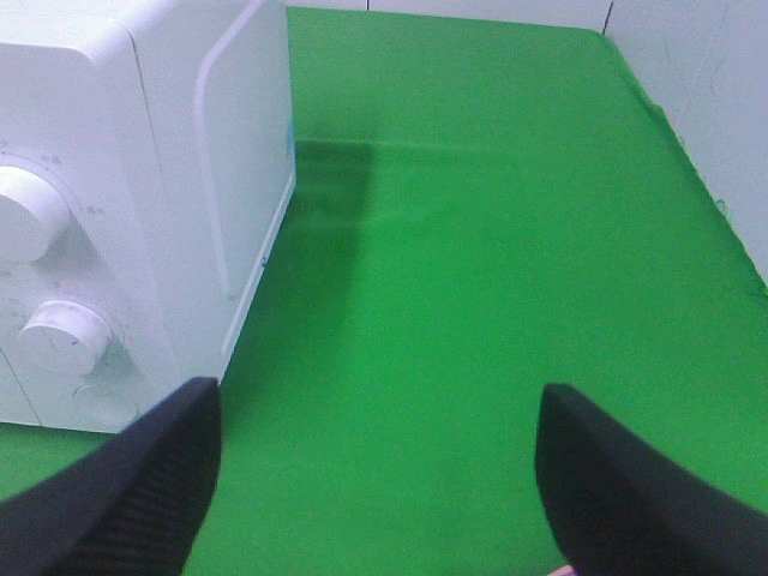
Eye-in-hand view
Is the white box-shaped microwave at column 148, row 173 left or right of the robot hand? left
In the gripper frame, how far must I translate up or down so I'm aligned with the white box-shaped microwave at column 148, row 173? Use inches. up by 0.7
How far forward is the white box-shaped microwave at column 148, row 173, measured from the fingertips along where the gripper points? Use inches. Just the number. 6.3
